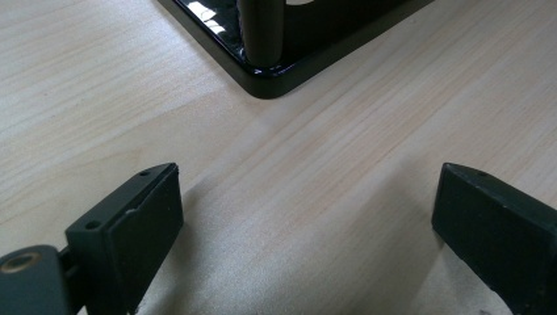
Next: pixel (223, 259) or pixel (195, 110), which is closer to the camera?
Pixel (223, 259)
How do pixel (53, 121) and pixel (16, 231) compare, which is closer to the camera?
Pixel (16, 231)
What's the as-the-crow-flies distance from pixel (16, 231) to pixel (195, 110) (cm)?
Roughly 7.5 cm
